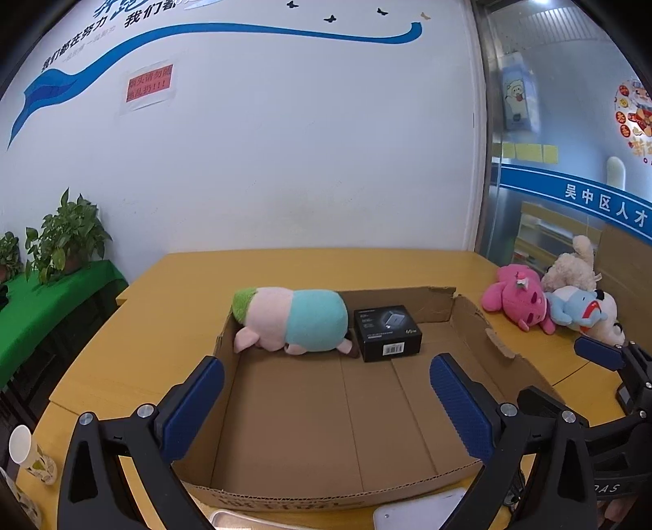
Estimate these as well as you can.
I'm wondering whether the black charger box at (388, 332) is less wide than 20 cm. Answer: Yes.
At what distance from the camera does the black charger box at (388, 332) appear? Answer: 38.9 cm.
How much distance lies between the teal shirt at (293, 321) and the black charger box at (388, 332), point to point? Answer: 15.1 cm.
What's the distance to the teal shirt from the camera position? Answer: 36.0 cm.
